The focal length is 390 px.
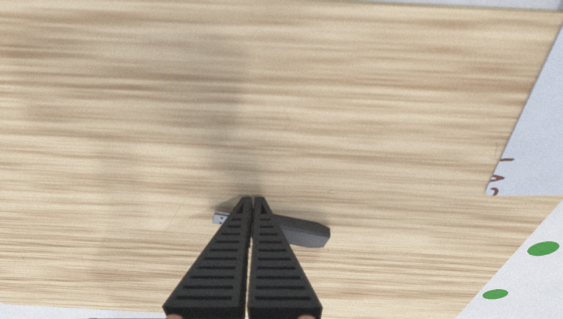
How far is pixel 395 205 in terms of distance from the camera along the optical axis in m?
0.151

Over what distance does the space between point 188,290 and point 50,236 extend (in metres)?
0.106

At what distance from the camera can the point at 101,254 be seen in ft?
0.626

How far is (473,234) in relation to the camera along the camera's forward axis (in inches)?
6.43

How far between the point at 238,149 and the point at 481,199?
92 mm

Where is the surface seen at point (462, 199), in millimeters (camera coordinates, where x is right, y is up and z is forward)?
(68, -15, 147)

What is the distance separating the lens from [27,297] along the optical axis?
0.233 m

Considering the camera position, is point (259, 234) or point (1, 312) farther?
point (1, 312)

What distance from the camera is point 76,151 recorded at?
0.450ft

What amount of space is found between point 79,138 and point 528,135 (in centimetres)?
14.5

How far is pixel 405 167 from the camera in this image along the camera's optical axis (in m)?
0.135

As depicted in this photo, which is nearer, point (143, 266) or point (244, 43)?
point (244, 43)

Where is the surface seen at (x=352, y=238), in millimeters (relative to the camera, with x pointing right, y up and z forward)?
(31, -34, 170)

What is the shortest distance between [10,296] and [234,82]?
217 millimetres

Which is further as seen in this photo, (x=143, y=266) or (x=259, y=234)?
(x=143, y=266)

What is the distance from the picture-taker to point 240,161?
5.39 inches

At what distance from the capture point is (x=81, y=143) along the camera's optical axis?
0.439 ft
